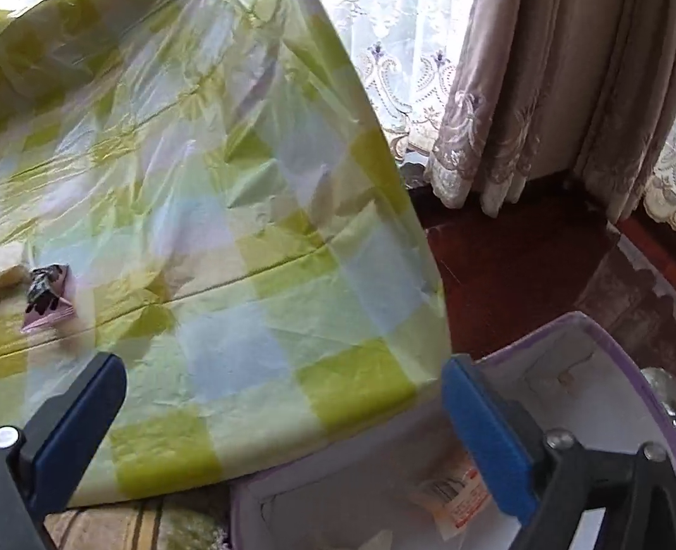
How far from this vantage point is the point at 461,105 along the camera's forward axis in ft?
3.029

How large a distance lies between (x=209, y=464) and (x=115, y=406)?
0.099 metres

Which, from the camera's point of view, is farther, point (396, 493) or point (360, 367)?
point (396, 493)

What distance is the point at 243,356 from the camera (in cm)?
21.7

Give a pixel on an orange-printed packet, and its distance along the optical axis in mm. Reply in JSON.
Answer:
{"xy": [459, 498], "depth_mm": 245}

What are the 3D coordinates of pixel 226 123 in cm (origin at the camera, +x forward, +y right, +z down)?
(33.0, -10.1, -14.0)

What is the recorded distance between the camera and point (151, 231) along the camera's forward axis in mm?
272

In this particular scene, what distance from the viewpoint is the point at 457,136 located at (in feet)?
3.227

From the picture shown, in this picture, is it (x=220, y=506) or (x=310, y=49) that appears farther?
(x=310, y=49)

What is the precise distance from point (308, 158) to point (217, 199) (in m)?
0.082

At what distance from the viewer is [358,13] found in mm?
767

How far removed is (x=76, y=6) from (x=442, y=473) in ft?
2.435

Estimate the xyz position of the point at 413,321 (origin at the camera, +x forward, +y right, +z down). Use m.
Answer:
(0.230, 0.046, 0.028)

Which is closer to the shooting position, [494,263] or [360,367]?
[360,367]

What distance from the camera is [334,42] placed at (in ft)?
0.856

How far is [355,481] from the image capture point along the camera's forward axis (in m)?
0.290

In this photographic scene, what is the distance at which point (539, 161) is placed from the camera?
49.35 inches

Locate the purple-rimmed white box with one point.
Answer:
[613,353]

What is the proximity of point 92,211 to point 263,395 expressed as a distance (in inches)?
8.92

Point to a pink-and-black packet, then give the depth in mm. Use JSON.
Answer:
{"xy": [45, 300], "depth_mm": 190}
